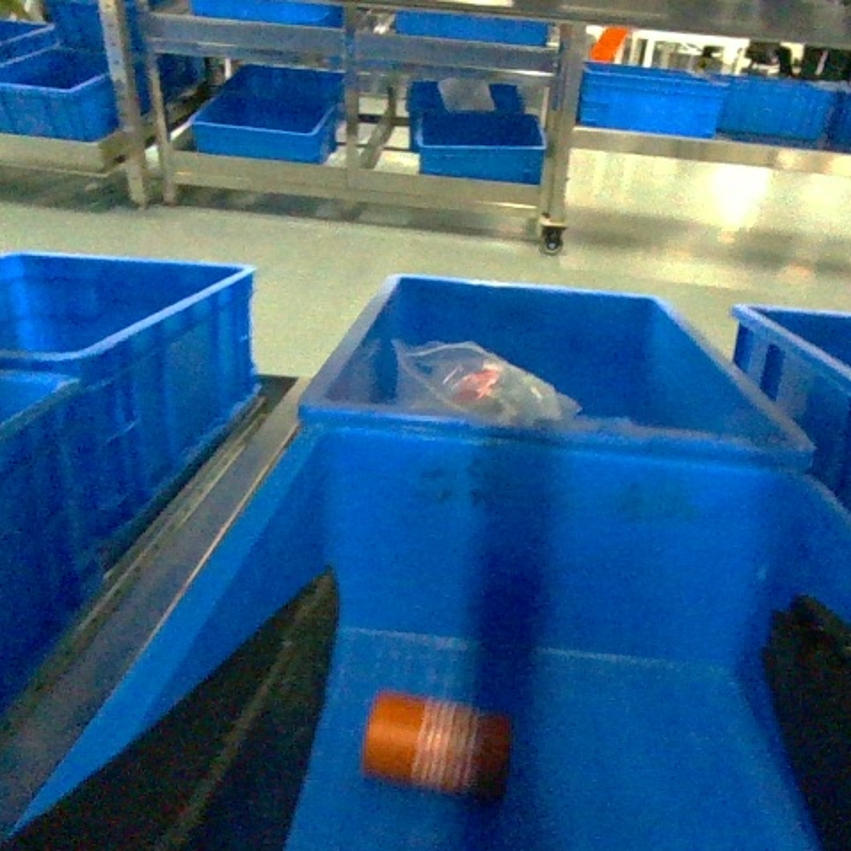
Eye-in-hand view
From the image, the width of the orange cap is estimated at 4.8 cm.
